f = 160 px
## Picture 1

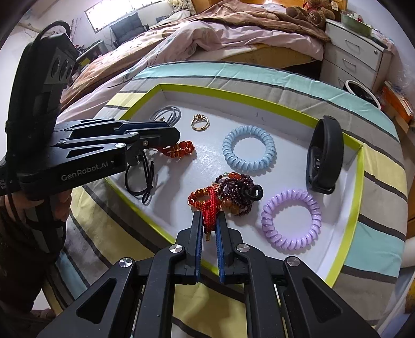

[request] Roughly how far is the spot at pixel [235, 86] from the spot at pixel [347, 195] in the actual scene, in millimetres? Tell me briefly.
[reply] About 207 millimetres apart.
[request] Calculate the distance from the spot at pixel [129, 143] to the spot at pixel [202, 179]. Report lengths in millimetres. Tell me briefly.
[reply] Looks like 76 millimetres.
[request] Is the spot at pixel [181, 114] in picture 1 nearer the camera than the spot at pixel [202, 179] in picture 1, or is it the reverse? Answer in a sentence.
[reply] The nearer one is the spot at pixel [202, 179] in picture 1.
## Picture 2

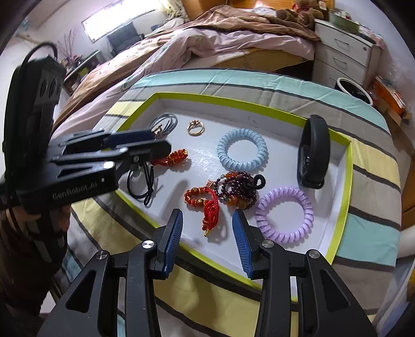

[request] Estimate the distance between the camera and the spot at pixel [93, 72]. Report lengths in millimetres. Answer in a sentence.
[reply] It's about 1035 millimetres away.
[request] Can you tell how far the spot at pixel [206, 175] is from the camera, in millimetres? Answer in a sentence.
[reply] The camera is 166 millimetres from the spot at pixel [206, 175].
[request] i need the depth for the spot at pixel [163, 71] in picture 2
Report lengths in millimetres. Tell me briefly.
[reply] 326 millimetres.
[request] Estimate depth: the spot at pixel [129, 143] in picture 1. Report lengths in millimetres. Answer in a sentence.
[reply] I'd say 111 millimetres.
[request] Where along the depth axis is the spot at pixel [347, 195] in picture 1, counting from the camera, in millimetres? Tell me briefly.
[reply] 108 millimetres.
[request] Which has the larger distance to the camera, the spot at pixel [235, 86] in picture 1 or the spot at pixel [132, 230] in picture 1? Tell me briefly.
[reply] Looks like the spot at pixel [235, 86] in picture 1.
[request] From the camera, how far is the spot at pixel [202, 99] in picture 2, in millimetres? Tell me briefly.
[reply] Around 193 millimetres.
